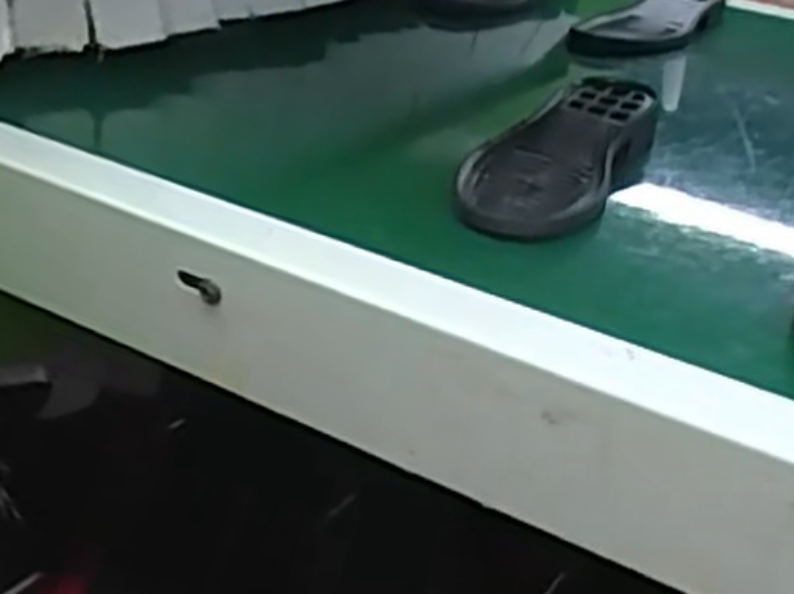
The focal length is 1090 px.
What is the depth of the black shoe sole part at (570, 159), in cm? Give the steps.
Edge pixels: (466, 224), (656, 93)
Physical span ~ 13.6 cm
Span in the image = sqrt((656 - 466)**2 + (224 - 93)**2) = 231 px
Depth = focal length * physical span / span in the image = 1090 * 13.6 / 231 = 64.2 cm
